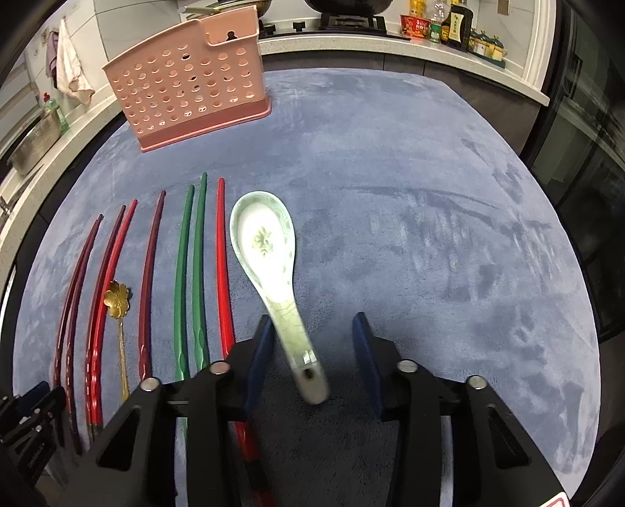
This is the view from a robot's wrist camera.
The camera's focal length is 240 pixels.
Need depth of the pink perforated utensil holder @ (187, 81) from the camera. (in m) about 0.180 m
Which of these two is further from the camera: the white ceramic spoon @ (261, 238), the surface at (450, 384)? the white ceramic spoon @ (261, 238)
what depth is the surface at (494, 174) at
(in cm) about 18.5 cm
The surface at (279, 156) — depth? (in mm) about 201 mm
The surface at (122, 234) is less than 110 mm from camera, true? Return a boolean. false
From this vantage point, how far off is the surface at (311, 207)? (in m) about 0.167 m
